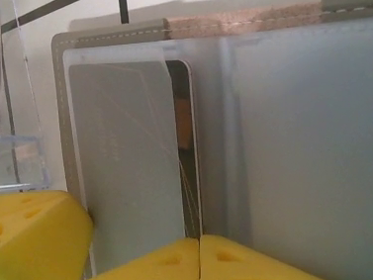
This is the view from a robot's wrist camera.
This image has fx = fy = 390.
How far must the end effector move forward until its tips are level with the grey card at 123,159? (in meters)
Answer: 0.032 m.
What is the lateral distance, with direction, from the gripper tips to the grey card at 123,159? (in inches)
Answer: 0.9 in left.
